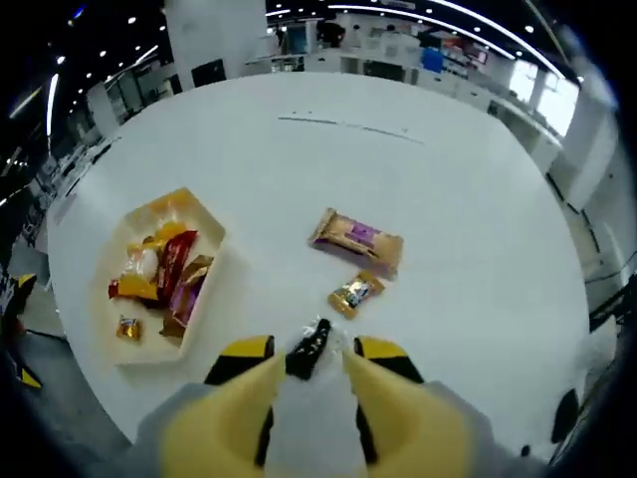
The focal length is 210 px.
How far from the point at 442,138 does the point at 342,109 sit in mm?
224

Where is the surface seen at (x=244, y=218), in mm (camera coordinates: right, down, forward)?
(-78, -30, 223)

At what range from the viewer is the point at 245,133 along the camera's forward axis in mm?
345

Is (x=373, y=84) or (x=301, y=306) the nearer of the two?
(x=301, y=306)

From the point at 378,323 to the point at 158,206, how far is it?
0.278 m

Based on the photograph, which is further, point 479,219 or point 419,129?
point 419,129

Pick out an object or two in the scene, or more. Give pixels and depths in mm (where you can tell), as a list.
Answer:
- purple-and-tan packet (358, 239): 178 mm
- container (217, 242)
- little gold candy (357, 293): 167 mm
- white worktop (468, 219): 210 mm
- small dark-wrapped snack (310, 349): 138 mm

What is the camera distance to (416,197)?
23.0 centimetres

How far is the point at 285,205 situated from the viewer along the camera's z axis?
23.0 cm

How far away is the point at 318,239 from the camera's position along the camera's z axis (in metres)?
0.193

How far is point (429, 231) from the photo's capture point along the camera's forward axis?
202mm

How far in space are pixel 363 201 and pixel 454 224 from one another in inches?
4.50

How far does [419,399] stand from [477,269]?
0.193 metres

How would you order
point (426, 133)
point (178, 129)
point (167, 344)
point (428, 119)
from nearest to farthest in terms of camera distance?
point (167, 344) < point (426, 133) < point (428, 119) < point (178, 129)

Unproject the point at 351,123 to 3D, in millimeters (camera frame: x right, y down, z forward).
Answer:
(71, -229, 343)

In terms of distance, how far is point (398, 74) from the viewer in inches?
77.32

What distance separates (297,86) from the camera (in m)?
0.543

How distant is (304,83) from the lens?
22.23 inches
